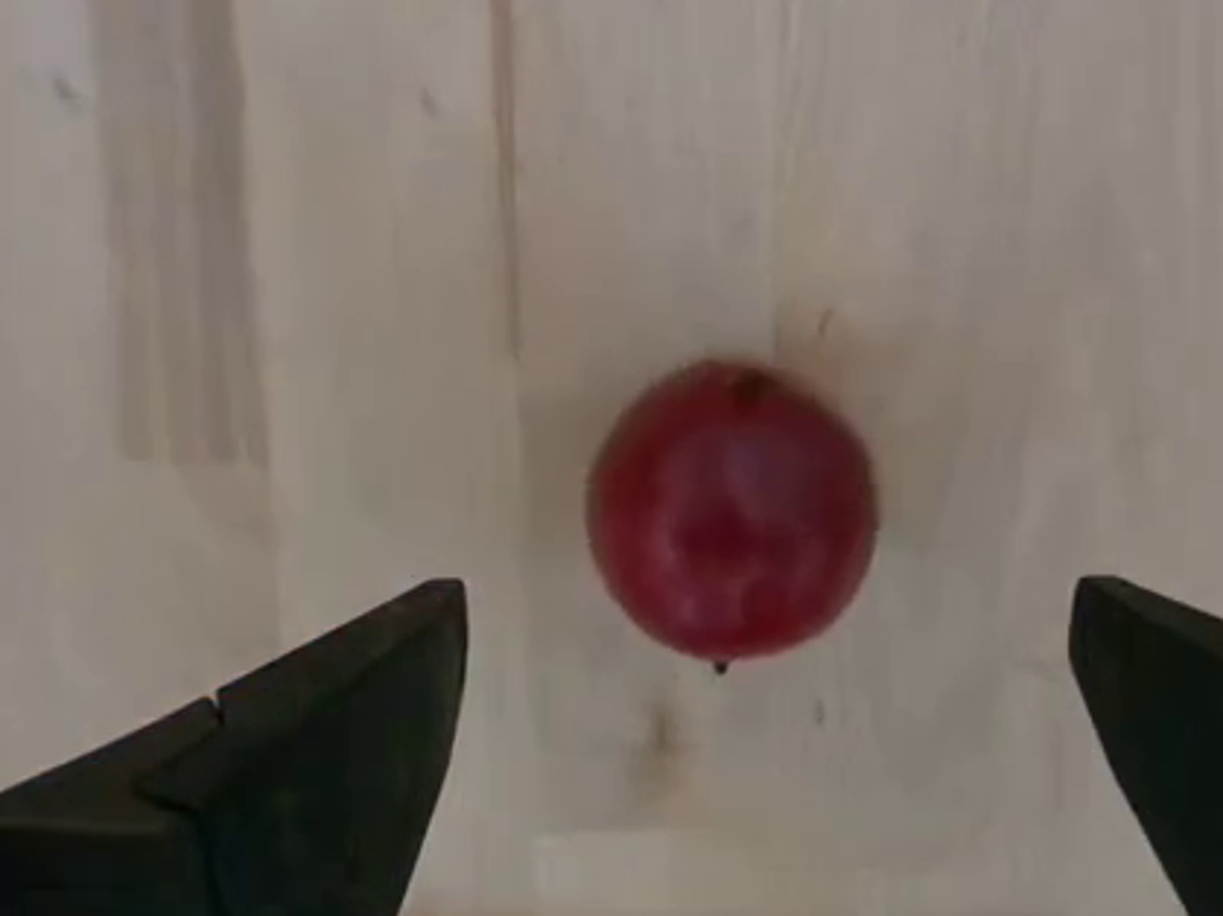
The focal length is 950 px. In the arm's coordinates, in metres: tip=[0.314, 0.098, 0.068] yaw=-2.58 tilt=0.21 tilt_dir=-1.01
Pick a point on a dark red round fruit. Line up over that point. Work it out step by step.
Dark red round fruit: at (731, 549)
Going straight down, the gripper lands at: (746, 543)
Error right in the picture ~ -0.002 m
Error up in the picture ~ -0.001 m
Picture right, in the arm's axes = (cos(yaw), sin(yaw)) = (cos(-2.58), sin(-2.58)) = (-0.846, -0.533)
Picture up, in the arm's axes = (-sin(yaw), cos(yaw)) = (0.533, -0.846)
Move = error right * picture right + error up * picture up = -0.002 * (-0.846, -0.533) + (-0.001) * (0.533, -0.846) = (0.001, 0.002) m
New position = tip + move = (0.314, 0.098) + (0.001, 0.002) = (0.315, 0.100) m
Distance to move = sqrt(0.001**2 + 0.002**2) = 0.002 m
Lined up already (within 0.02 m)? 0.002 < 0.02, so yes
